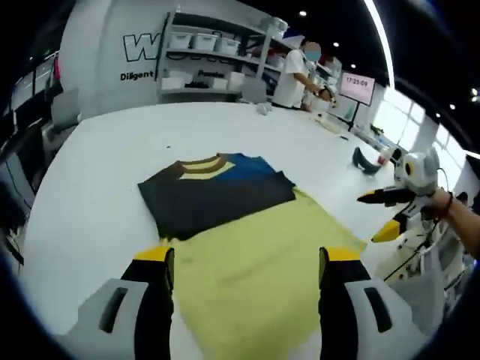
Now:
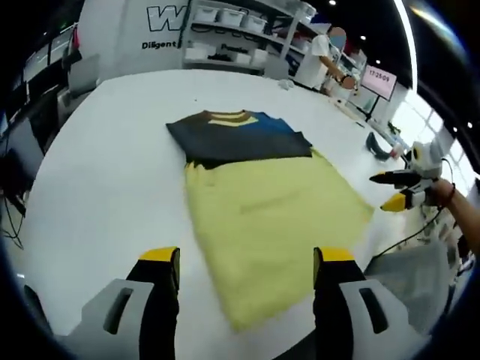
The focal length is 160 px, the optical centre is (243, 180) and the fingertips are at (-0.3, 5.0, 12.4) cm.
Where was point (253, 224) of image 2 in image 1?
[236, 295]
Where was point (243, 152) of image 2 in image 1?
[219, 213]
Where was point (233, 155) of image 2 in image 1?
[209, 220]
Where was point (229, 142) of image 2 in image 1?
[203, 202]
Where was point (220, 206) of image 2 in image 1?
[200, 282]
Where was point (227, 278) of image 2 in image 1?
[215, 346]
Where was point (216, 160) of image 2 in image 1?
[190, 231]
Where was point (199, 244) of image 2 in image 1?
[184, 320]
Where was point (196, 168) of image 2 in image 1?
[171, 242]
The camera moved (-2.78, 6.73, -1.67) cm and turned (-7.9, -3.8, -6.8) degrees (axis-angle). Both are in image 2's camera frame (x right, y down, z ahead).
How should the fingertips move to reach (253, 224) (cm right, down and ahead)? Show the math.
Same point in image 1: (236, 295)
Lens distortion: too large to triangulate
Depth ≈ 20.4 cm
Right of the camera ≈ 1.4 cm
Down from the camera ≈ 5.9 cm
From the fingertips = (right, down, depth) - fingertips = (1.4, 5.9, 20.4) - (-0.3, 5.0, 12.4) = (1.7, 0.9, 8.0) cm
Between the fingers? no
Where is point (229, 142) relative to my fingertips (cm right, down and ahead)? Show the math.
Same point in image 1: (203, 202)
Lens distortion: small
Without the rotation = (203, 202) rotated by (7.9, 3.8, 6.8) degrees = (213, 176)
Parallax in y = 176 - 142 = 34 px
Pixels from centre = 176 - 180 = -4 px
Depth = (focal length × move down - pixels from centre × move ahead) / parallax = (160 × 6.73 - (-4) × (-1.67)) / 34 = (1076.8 - 6.68) / 34 = 1070.12 / 34 = 31.5 cm
Right of the camera ≈ -2.9 cm
Down from the camera ≈ -7.7 cm
From the fingertips = (right, down, depth) - fingertips = (-2.9, -7.7, 31.5) - (-0.3, 5.0, 12.4) = (-2.6, -12.7, 19.1) cm
Between the fingers? no
